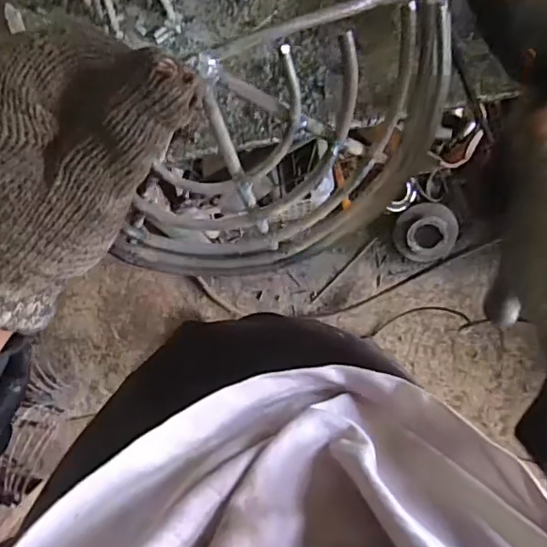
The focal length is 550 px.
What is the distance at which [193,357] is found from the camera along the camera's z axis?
0.386 metres

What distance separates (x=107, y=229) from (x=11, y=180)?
0.128 feet

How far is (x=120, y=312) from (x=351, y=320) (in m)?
0.563

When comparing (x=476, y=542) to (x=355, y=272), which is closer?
(x=476, y=542)

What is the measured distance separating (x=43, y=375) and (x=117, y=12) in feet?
3.320

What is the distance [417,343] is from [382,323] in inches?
3.84

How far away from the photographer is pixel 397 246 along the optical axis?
130.6 centimetres

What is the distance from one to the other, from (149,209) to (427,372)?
1.170 meters

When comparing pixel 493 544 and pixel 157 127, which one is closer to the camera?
pixel 157 127

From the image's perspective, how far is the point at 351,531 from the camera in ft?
0.708

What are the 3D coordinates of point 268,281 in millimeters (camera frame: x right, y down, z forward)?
(-16, 21, 1317)

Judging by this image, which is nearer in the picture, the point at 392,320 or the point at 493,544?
the point at 493,544

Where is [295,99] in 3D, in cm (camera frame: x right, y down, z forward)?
(0.7, -6.3, 20.5)

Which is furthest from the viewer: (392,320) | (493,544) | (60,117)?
(392,320)

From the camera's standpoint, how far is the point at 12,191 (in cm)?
18.4

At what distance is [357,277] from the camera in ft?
4.358

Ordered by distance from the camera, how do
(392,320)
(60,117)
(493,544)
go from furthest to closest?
(392,320), (493,544), (60,117)

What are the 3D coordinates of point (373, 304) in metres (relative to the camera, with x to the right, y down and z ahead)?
(0.224, 0.072, 1.286)

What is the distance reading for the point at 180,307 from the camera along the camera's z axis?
1.335 metres

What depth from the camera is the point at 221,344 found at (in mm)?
390

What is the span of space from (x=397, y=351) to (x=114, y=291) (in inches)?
27.34

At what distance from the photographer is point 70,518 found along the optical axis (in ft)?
0.597

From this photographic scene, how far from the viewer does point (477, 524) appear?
0.754 ft
